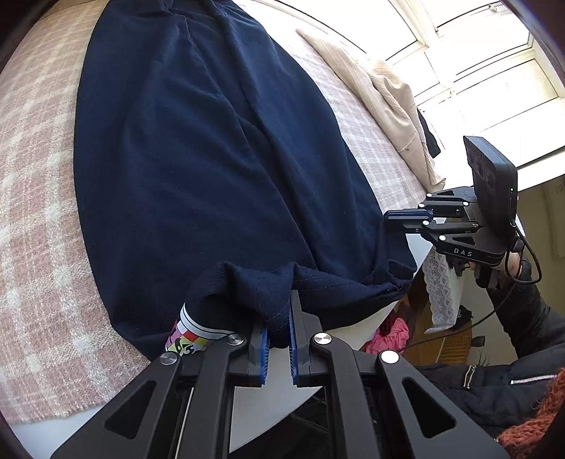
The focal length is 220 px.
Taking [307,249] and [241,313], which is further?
[307,249]

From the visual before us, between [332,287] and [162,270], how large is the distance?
104mm

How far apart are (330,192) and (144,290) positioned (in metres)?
0.160

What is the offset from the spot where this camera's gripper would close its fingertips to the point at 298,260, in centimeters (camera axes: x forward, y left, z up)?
(1.6, -1.2, 2.0)

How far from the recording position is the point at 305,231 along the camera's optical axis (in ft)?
0.523

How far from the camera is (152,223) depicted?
10.2cm

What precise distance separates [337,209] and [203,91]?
0.504ft

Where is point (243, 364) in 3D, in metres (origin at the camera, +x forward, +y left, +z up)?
(0.069, 0.014, -0.046)

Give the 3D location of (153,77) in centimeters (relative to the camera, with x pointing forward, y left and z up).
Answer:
(11.7, 10.3, 13.0)

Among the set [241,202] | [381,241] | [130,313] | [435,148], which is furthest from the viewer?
[435,148]

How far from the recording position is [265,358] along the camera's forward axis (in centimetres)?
7.4

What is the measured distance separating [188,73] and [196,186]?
11.9 centimetres

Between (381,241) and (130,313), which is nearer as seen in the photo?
(130,313)

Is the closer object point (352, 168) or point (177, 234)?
point (177, 234)

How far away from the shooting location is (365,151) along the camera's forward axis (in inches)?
11.20

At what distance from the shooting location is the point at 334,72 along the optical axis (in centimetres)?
34.9

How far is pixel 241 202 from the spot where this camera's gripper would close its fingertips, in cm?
6.3

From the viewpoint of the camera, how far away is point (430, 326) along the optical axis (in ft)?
3.331

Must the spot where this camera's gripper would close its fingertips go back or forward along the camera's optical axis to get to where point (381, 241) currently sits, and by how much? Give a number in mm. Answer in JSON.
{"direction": "forward", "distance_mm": 77}

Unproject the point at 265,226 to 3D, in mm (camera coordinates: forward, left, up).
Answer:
(142, 10, 8)

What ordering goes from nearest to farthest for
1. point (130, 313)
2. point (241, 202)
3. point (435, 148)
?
1. point (130, 313)
2. point (241, 202)
3. point (435, 148)

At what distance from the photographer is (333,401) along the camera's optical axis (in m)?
0.049

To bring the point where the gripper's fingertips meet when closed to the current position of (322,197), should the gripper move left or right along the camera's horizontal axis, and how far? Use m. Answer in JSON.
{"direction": "right", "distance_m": 0.035}

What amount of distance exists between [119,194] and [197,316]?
0.080m

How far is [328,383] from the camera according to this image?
61mm

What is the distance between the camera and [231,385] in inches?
2.55

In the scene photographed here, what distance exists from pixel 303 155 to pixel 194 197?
0.107 m
